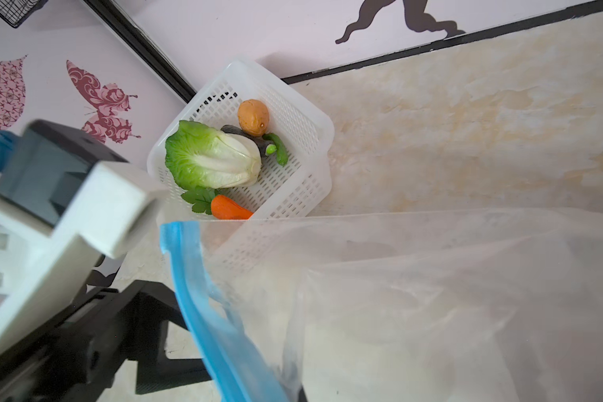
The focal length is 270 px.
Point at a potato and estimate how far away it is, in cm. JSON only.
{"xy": [253, 111], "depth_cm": 46.1}
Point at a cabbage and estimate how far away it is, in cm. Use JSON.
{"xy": [210, 159], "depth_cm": 41.8}
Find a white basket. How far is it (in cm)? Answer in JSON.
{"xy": [292, 187], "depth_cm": 32.6}
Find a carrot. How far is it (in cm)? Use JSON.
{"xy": [226, 210], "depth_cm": 43.1}
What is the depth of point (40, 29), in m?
0.53
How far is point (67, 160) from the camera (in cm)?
9.3
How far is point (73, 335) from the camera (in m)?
0.12
